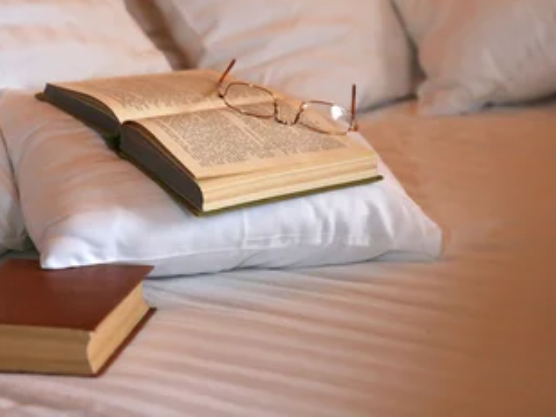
Quick check: how far is the white pillow seen at 165,231 from the closed book seen at 40,318?
1) 5 cm
2) 9 cm
3) 17 cm
=> 3) 17 cm
Quick check: how far is the open book seen at 212,139 from the eyeglasses seen at 271,107?
1) 7 cm
2) 14 cm
=> 2) 14 cm
Quick check: how far is the spot at 46,277 from the spot at 141,147?
1) 4 cm
2) 10 cm
3) 6 cm
4) 15 cm
=> 4) 15 cm
Quick check: how far is the spot at 435,266 from the spot at 313,147?
1) 15 cm
2) 8 cm
=> 1) 15 cm
What's the depth of the open book seen at 212,139 in this frame?
1) 172 cm
2) 108 cm
=> 1) 172 cm
The closed book seen at 40,318 or the eyeglasses seen at 271,107: which one is farther away from the camera?
1) the closed book
2) the eyeglasses
=> 2) the eyeglasses
